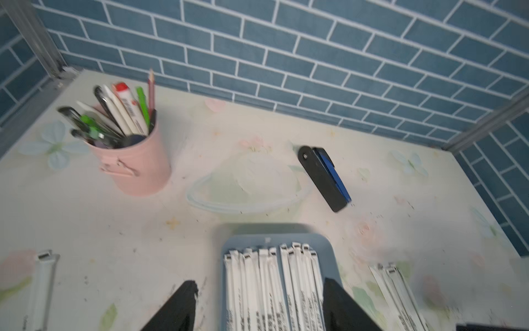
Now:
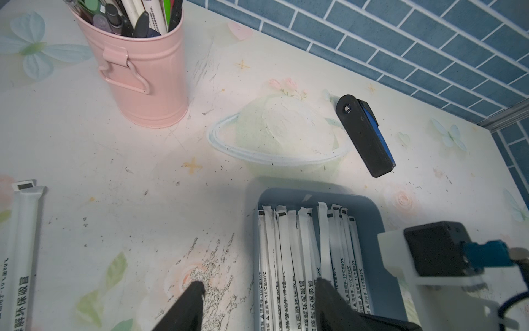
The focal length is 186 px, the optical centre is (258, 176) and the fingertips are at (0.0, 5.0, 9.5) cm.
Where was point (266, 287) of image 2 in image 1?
[232, 323]
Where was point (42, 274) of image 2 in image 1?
[51, 327]
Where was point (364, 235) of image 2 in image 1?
[323, 267]
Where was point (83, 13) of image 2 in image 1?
[89, 139]
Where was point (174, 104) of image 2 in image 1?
[156, 178]
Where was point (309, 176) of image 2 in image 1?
[274, 219]
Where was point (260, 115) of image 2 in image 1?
[230, 172]
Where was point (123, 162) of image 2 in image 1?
[118, 227]
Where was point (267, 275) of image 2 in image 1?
[232, 313]
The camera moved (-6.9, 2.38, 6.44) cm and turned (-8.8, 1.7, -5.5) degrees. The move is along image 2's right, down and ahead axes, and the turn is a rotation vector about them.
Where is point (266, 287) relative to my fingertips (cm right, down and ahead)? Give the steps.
Match in image 1: (232, 323)
Lens distortion: small
Corrected for the turn = (232, 323) rotated by (8.8, -1.7, 5.5) degrees = (218, 279)
Parallax in x = 218 - 266 = -48 px
Pixels from centre = 218 - 258 = -40 px
Depth = (focal length · move right - pixels from centre · move ahead) / parallax = (186 · (-6.9) - (-40) · 6.44) / (-48) = (-1283.4 - (-257.6)) / (-48) = -1025.8 / (-48) = 21.4 cm
Right of the camera ≈ 0.9 cm
Down from the camera ≈ 11.8 cm
From the fingertips = (right, down, depth) - fingertips = (0.9, 11.8, 21.4) - (0.0, 5.0, 9.5) = (0.9, 6.8, 11.9) cm
Is that point where the fingertips would close? no
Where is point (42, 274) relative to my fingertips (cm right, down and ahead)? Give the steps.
Match in image 1: (51, 327)
Lens distortion: small
Corrected for the turn = (51, 327) rotated by (8.8, -1.7, 5.5) degrees = (48, 270)
Parallax in x = 48 - 42 = 6 px, too small to triangulate
Estimated depth ≈ 17.2 cm
Right of the camera ≈ -20.2 cm
Down from the camera ≈ 8.5 cm
From the fingertips = (right, down, depth) - fingertips = (-20.2, 8.5, 17.2) - (0.0, 5.0, 9.5) = (-20.2, 3.5, 7.7) cm
Is that point where the fingertips would close? no
